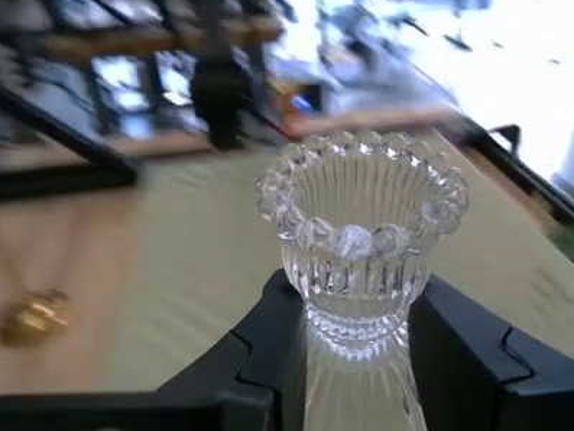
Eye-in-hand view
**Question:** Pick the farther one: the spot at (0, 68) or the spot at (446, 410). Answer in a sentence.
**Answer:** Of the spot at (0, 68) and the spot at (446, 410), the one farther from the camera is the spot at (0, 68).

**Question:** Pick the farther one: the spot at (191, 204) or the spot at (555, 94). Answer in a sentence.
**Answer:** Of the spot at (191, 204) and the spot at (555, 94), the one farther from the camera is the spot at (555, 94).

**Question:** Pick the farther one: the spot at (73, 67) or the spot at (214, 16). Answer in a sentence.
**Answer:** Of the spot at (73, 67) and the spot at (214, 16), the one farther from the camera is the spot at (73, 67).

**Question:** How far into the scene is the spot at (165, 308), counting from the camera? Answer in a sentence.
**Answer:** Along the camera's viewing axis, the spot at (165, 308) is 45.2 cm out.

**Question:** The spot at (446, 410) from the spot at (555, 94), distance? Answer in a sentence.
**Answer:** The Euclidean distance from the spot at (446, 410) to the spot at (555, 94) measures 366.8 cm.

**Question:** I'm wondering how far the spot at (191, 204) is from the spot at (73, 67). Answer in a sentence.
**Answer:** In the real scene, the spot at (73, 67) and the spot at (191, 204) are separated by 119.3 cm, point to point.

